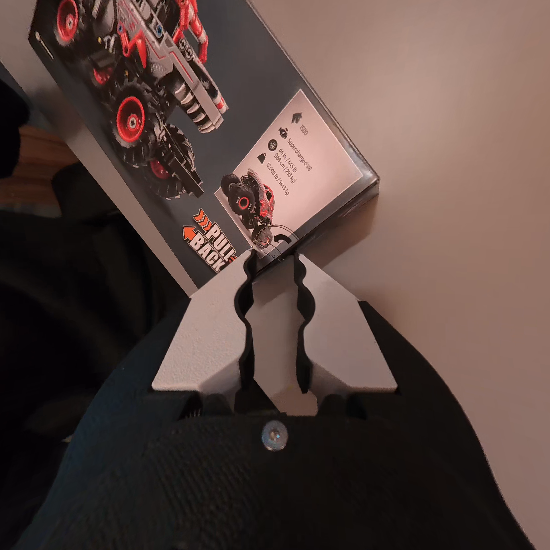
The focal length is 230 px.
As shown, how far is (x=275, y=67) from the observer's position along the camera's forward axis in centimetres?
11.9

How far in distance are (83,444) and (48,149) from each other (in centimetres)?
103.9

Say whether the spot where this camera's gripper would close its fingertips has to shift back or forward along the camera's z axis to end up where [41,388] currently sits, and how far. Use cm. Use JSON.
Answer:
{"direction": "forward", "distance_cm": 10.1}

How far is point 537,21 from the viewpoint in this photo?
13.5 centimetres

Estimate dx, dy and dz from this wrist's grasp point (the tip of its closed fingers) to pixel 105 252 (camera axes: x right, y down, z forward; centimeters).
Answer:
(-26.4, -2.1, 20.6)

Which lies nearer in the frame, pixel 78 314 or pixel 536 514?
pixel 536 514

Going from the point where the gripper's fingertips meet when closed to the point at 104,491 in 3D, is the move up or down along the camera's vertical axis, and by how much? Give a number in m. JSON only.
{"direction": "down", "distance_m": 0.054}

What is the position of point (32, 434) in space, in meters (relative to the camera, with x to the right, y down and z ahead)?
(-0.242, 0.159, 0.230)

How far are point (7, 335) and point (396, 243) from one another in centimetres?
39.8

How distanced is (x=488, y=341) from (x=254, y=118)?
236 mm

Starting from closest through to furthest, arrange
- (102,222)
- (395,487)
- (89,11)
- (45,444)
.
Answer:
1. (395,487)
2. (89,11)
3. (45,444)
4. (102,222)

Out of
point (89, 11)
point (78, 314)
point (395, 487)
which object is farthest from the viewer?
point (78, 314)

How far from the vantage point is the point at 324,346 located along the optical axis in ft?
0.244

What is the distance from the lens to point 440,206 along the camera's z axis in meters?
0.176

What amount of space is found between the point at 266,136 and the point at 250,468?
0.143 metres

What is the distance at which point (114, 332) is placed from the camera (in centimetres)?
33.5

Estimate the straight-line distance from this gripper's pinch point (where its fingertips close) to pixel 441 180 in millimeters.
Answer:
137

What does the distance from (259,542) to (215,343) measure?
0.152 feet

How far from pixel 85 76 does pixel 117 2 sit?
2.16 inches

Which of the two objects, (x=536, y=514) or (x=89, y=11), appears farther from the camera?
(x=536, y=514)

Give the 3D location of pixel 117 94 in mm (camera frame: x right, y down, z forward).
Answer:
(-112, -128, 164)

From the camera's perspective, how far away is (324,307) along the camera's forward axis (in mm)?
90

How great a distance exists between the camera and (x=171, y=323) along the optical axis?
82mm

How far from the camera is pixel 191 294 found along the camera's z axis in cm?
30.4

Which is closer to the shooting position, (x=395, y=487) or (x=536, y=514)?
(x=395, y=487)

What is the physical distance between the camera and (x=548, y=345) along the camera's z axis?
6.69 inches

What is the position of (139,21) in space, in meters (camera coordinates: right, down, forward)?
(-0.084, -0.157, 0.143)
